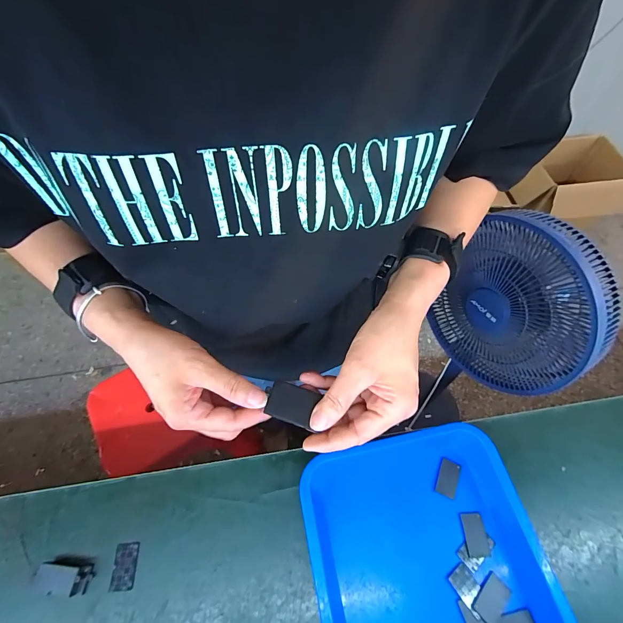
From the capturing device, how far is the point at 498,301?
528 mm

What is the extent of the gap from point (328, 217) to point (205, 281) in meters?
0.11

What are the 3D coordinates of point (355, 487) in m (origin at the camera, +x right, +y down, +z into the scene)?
(0.063, 0.252, 0.467)

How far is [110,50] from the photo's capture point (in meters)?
0.15

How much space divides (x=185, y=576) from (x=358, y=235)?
1.541 ft

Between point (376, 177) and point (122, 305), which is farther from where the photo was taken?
point (122, 305)

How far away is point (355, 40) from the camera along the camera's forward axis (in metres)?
0.16

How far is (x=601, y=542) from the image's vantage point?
0.42 m

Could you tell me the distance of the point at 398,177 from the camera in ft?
0.72

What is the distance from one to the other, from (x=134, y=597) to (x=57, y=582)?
0.305 feet

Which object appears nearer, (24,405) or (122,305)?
(122,305)

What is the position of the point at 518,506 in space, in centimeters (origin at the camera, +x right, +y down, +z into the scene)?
(25.7, 24.3, 40.6)

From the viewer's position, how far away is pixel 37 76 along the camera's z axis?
15.4 centimetres

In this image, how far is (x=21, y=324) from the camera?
1.39m

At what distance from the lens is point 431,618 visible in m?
0.39

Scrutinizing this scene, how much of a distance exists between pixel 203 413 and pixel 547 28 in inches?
13.73

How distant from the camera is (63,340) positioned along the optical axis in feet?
4.47

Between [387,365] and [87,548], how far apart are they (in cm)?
47.7

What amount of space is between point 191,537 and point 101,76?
49.9 cm

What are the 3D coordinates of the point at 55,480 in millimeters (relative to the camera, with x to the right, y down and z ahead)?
(-854, 565, 1087)

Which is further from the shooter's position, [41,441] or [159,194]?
[41,441]

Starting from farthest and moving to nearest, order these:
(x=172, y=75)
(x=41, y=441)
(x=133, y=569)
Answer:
(x=41, y=441) > (x=133, y=569) > (x=172, y=75)

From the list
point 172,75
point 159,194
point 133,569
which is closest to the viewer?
point 172,75
